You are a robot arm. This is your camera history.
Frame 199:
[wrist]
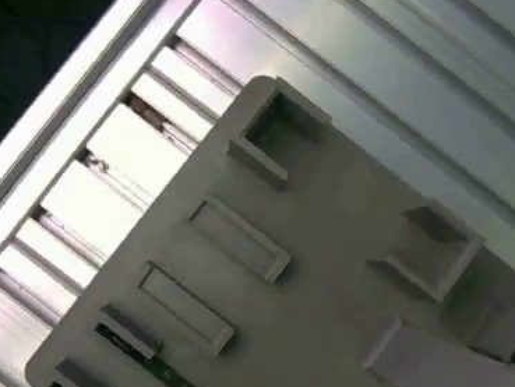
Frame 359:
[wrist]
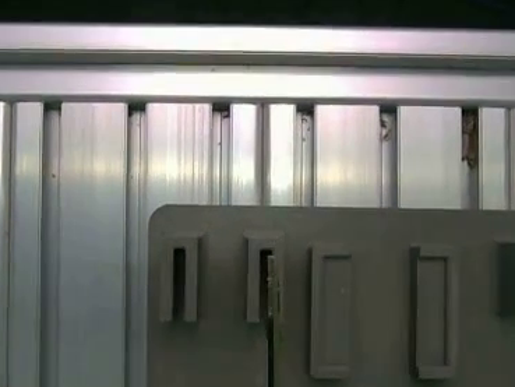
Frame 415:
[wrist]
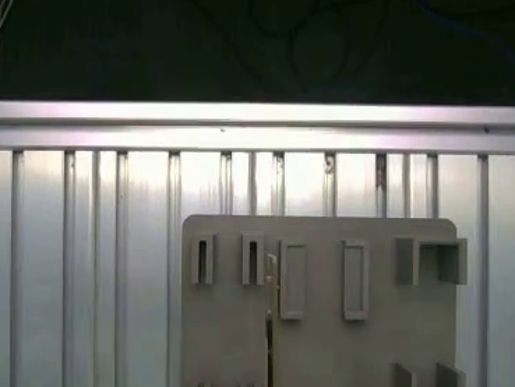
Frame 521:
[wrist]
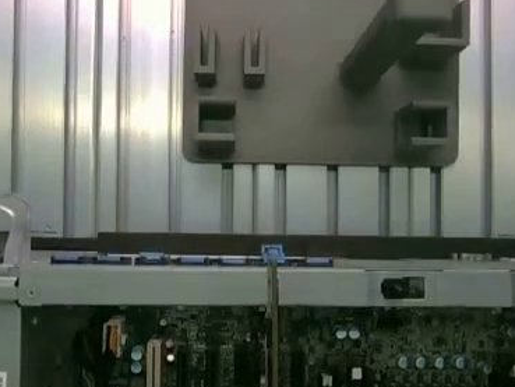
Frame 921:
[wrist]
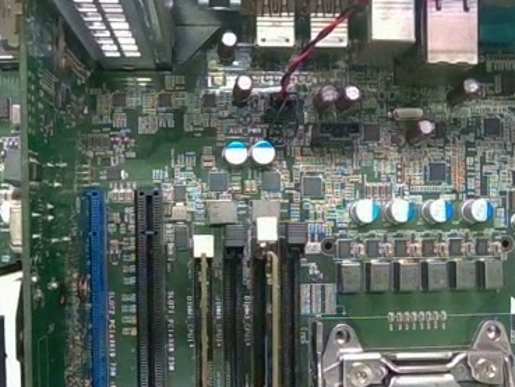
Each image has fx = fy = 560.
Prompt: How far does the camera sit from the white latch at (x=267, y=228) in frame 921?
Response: 0.178 m

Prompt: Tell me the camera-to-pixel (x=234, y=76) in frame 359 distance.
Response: 0.267 m

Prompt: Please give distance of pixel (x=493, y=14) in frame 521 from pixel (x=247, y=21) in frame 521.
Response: 0.192 m

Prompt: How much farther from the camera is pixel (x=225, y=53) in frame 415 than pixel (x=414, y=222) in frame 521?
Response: 0.859 m

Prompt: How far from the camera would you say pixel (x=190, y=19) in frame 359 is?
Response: 1.119 m

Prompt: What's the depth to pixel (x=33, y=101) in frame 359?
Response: 0.262 m

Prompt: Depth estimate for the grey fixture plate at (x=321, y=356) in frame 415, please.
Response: 0.410 m

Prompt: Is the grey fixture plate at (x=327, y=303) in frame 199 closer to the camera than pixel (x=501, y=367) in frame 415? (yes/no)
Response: Yes

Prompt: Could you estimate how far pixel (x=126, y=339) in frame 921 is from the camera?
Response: 0.191 m

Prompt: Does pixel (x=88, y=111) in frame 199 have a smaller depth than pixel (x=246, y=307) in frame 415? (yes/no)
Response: Yes

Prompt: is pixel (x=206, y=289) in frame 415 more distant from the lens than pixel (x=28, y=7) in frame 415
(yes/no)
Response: No

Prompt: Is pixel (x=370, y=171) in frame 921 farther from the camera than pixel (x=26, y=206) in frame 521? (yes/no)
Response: No

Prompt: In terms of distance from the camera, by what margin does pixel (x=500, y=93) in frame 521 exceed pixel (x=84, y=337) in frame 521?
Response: 0.101 m

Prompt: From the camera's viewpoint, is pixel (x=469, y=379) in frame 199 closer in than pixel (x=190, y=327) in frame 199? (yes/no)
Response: Yes

